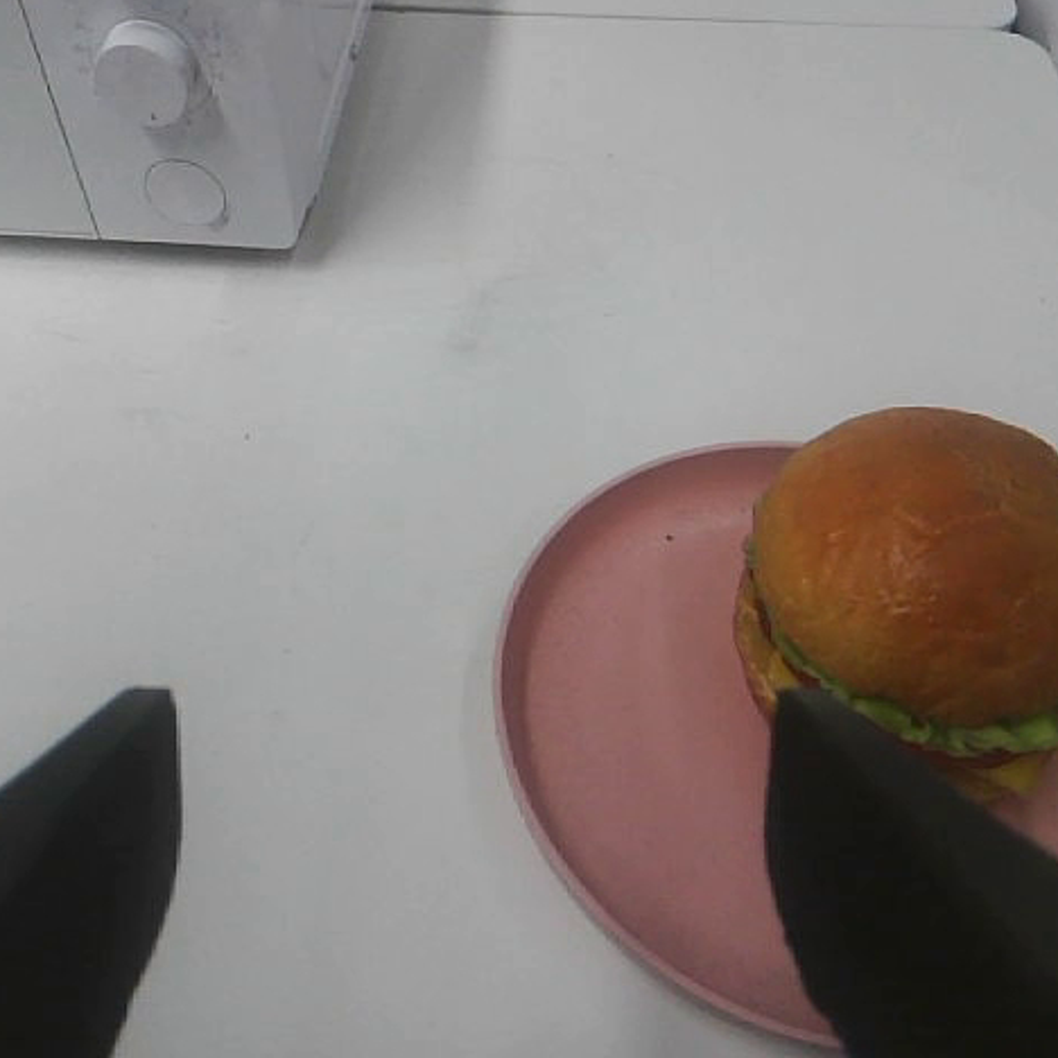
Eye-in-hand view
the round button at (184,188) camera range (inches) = 20
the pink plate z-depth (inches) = 15
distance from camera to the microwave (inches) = 18
